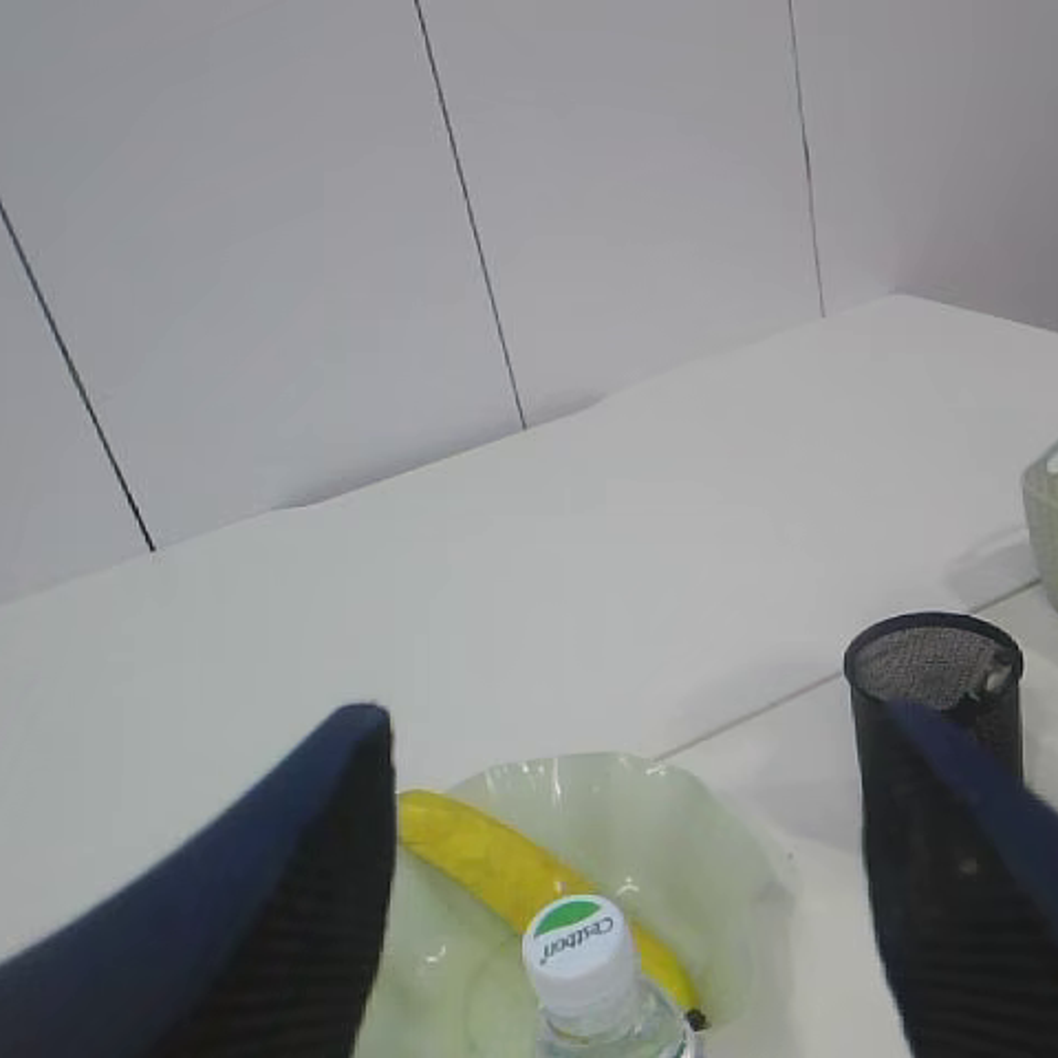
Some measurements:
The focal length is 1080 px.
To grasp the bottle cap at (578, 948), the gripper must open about 3 cm.
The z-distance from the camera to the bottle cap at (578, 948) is 31 cm.
